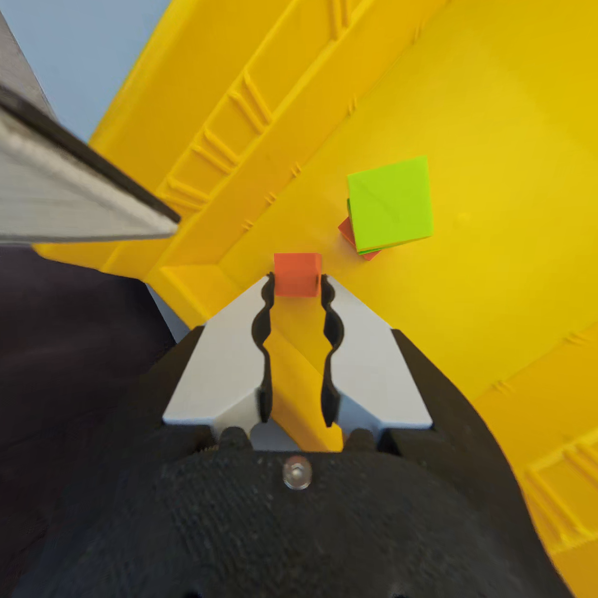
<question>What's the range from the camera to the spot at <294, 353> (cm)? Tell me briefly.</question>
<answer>17.5cm or so.</answer>
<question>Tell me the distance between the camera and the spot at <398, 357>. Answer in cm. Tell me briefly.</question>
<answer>Looks like 8.1cm.</answer>
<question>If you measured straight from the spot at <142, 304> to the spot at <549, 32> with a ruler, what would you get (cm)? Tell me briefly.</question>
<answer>It's about 32.3cm.</answer>
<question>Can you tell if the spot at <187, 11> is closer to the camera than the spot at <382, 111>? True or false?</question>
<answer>True.</answer>
